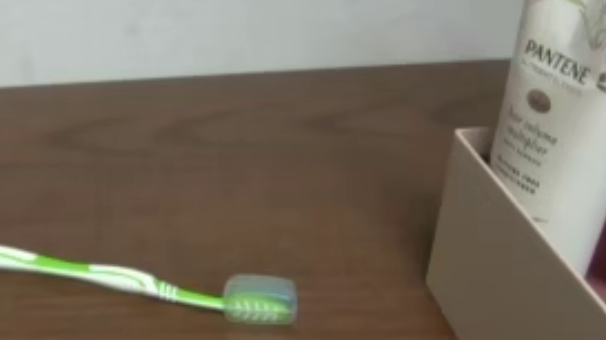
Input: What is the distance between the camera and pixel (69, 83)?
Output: Looks like 59.0 cm.
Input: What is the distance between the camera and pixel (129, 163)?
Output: Looks like 48.4 cm.
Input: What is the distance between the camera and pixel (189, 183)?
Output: Looks like 46.7 cm.
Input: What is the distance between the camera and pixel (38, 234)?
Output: Looks like 40.6 cm.
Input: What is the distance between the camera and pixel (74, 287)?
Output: Looks like 36.8 cm.
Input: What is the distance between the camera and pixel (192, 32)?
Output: Looks like 59.7 cm.
